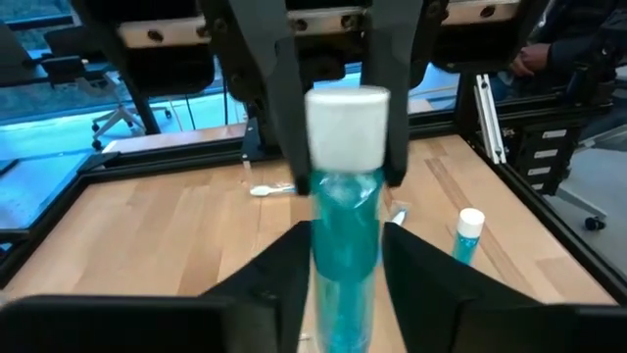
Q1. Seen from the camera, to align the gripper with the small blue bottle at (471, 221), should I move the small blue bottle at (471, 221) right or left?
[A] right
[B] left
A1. [B] left

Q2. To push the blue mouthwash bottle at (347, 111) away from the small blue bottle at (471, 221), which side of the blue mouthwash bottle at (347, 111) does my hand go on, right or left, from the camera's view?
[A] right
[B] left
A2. [A] right

